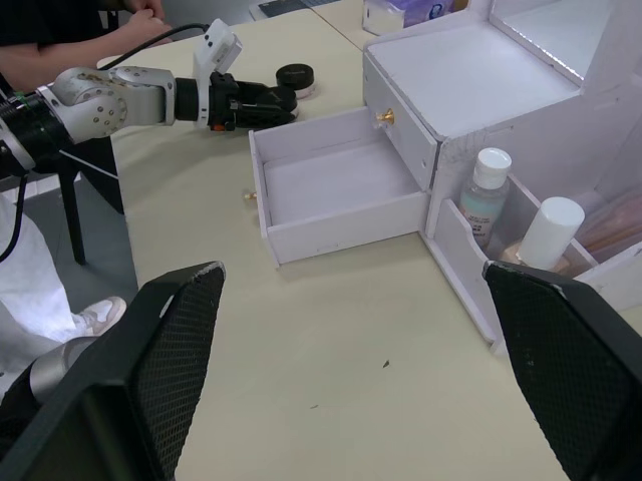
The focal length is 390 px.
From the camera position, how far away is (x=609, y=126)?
32.2cm

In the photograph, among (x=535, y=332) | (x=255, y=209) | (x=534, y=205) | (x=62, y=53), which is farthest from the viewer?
(x=62, y=53)

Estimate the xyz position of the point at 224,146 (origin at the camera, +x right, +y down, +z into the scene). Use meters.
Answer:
(-0.118, -0.108, 0.474)

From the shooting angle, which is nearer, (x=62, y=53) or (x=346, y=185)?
(x=346, y=185)

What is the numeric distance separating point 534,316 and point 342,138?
37.6cm

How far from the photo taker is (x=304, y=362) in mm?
297

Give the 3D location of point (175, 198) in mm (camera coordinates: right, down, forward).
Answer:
(-157, -40, 421)

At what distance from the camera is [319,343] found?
1.007 feet

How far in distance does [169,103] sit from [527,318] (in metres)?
0.429

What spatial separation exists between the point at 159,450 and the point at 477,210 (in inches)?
10.41

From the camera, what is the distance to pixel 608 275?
0.240 metres

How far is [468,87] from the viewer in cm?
30.6

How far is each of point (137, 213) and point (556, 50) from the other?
1.334ft

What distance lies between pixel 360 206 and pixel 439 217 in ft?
0.211

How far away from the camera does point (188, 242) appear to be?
381 mm

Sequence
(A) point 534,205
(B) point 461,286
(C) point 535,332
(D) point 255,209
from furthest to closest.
1. (D) point 255,209
2. (B) point 461,286
3. (A) point 534,205
4. (C) point 535,332

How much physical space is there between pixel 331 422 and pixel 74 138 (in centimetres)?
34.6

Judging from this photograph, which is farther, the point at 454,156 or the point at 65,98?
the point at 65,98

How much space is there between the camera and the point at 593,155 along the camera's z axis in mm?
345

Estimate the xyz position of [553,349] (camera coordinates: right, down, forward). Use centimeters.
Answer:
(4.4, 2.2, 7.5)

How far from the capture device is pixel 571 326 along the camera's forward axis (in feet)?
0.228

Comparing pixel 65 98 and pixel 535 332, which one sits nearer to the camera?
pixel 535 332

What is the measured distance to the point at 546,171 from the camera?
34.2cm
